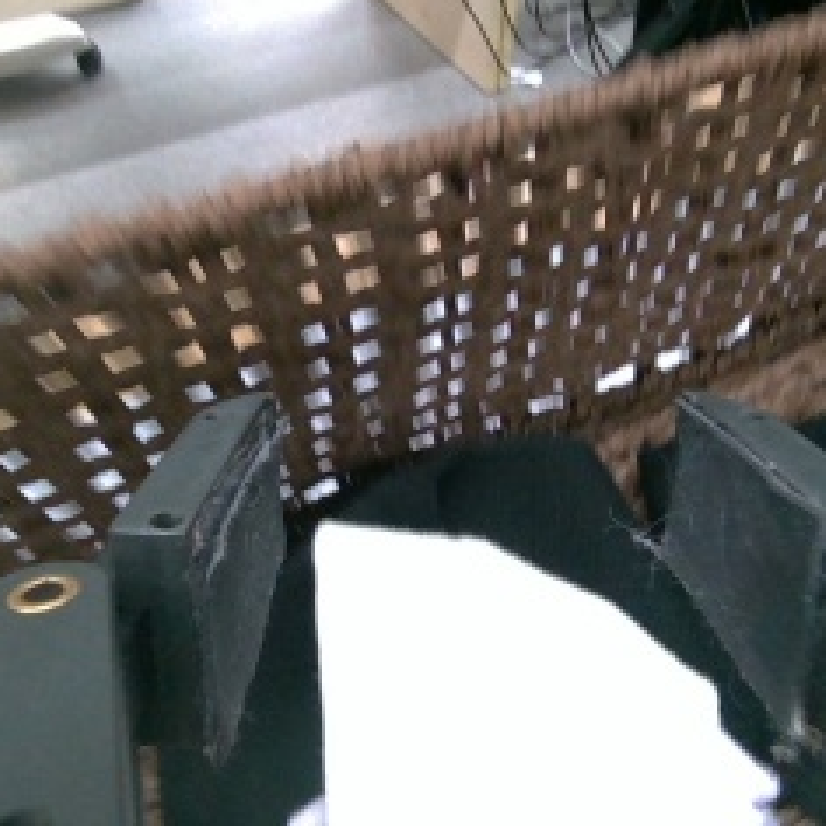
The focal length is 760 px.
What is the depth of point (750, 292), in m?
0.243
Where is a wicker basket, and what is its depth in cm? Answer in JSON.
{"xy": [761, 222], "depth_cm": 21.5}
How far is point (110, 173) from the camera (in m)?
1.375
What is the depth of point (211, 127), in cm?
146.2
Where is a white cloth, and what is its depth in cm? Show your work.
Pixel: (516, 712)
Edges: (323, 675), (694, 675)
Apparent size = 694 - 323 = 371 px
Real size: about 7.3 cm
Depth = focal length * real size / apparent size = 760 * 7.3 / 371 = 15.0 cm
